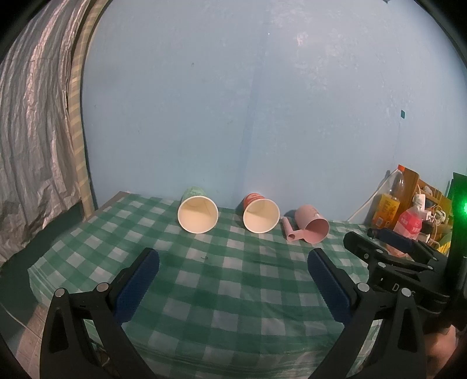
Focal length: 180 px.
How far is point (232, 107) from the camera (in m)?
0.413
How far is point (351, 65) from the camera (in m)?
0.340
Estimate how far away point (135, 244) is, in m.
0.303
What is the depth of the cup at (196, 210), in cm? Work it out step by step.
True size: about 8.6 cm
Endpoints: (180, 225), (210, 199)
Size in the image = sqrt((210 - 180)^2 + (225 - 199)^2) = 40 px
Distance = focal length * true size / size in the image = 180 * 8.6 / 40 = 38.7 cm
